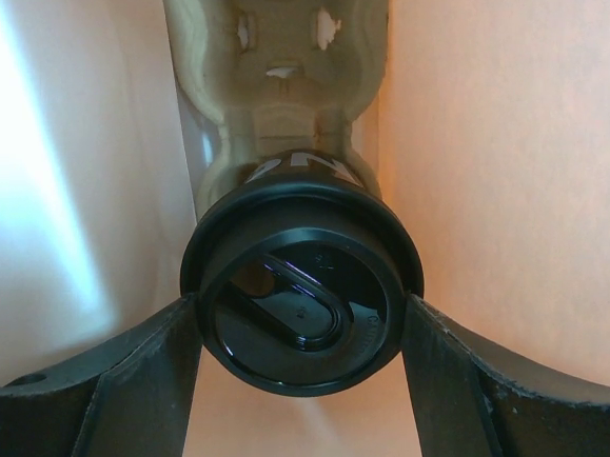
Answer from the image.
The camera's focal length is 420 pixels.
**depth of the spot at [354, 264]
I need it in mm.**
130 mm.

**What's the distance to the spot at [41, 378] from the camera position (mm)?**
70 mm.

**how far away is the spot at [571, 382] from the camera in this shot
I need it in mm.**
70 mm.

